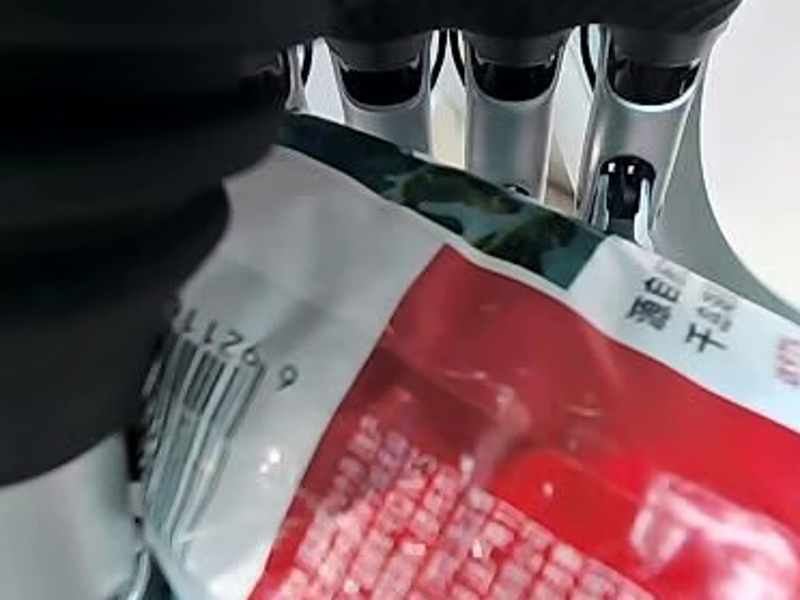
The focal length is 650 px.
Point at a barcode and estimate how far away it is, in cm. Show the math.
Location: (201, 386)
Opposite edges: (146, 515), (219, 345)
Apparent span = √((219 − 146)² + (515 − 345)²) = 185 px
True span ≈ 2.3 cm
Distance = focal length × true span ÷ apparent span = 650 × 2.3 ÷ 185 = 8.1 cm
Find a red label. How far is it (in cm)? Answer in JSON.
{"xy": [545, 543], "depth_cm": 6.8}
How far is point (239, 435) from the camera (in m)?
0.074
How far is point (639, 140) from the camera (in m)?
0.129
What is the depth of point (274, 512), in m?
0.073
